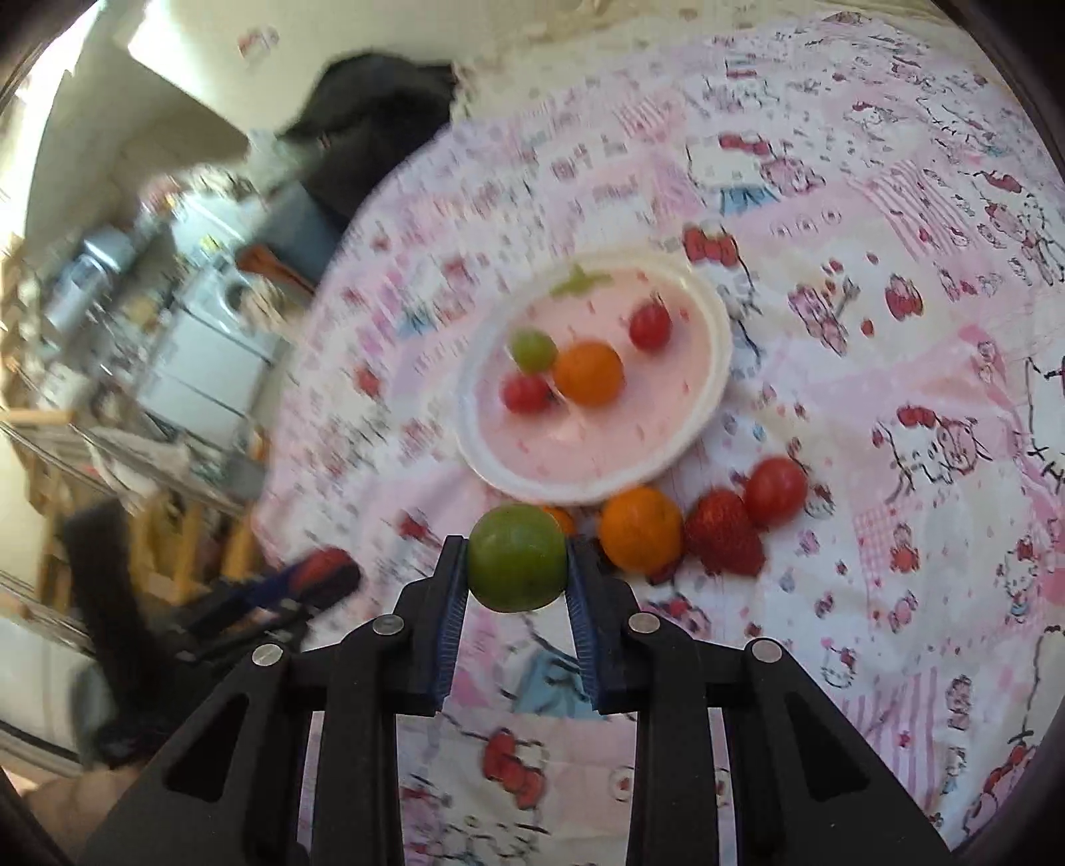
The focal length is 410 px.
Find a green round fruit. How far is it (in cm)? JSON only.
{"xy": [516, 558], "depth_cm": 11.2}
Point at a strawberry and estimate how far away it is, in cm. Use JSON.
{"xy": [722, 541], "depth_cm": 16.1}
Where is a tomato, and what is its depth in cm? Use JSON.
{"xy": [776, 491], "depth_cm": 15.7}
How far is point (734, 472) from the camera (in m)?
0.191
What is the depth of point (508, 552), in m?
0.112
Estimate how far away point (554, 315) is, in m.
0.313
